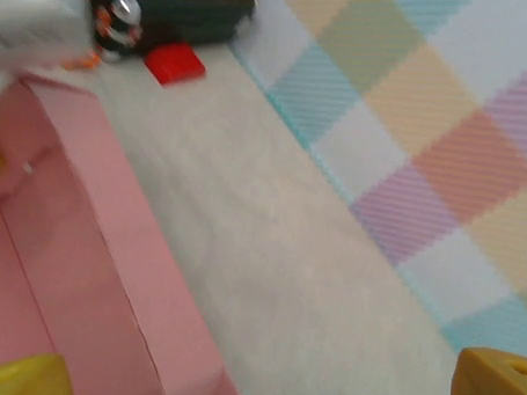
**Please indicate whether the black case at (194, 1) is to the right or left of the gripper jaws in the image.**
left

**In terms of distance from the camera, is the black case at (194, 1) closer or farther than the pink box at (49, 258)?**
farther

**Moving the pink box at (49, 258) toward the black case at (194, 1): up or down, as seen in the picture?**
up

